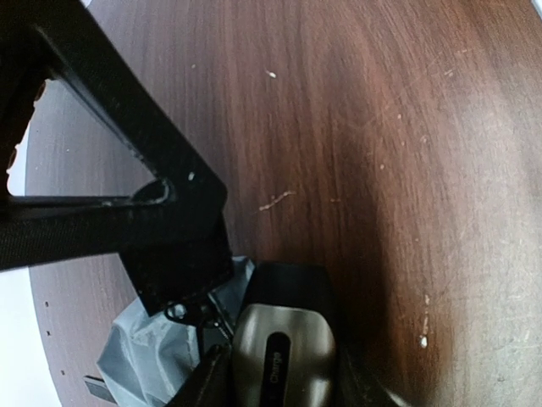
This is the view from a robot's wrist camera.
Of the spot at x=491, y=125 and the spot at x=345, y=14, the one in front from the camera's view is the spot at x=491, y=125.
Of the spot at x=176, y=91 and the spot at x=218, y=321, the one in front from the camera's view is the spot at x=218, y=321.
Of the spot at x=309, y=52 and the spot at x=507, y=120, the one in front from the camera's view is the spot at x=507, y=120.
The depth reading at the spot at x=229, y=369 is 0.079 m.
